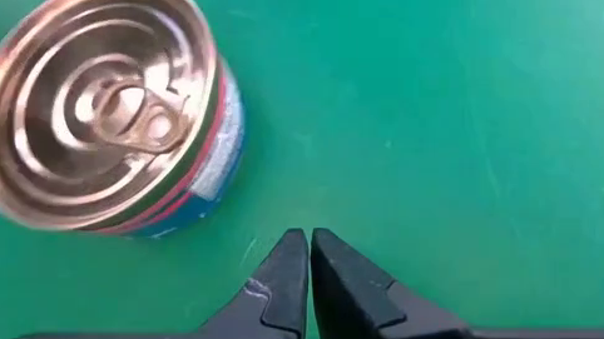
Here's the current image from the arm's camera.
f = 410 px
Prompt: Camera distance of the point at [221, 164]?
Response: Somewhere near 134 mm.

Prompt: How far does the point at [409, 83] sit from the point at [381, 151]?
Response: The distance is about 28 mm.

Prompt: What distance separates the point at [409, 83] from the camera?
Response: Depth: 152 mm.

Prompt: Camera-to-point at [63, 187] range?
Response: Looks like 117 mm.

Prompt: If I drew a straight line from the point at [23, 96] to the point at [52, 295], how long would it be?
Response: I get 81 mm.

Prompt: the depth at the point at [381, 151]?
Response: 147 mm or so.

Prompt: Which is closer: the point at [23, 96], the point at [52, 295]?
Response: The nearer one is the point at [23, 96].

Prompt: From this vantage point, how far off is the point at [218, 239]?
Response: Close to 149 mm.

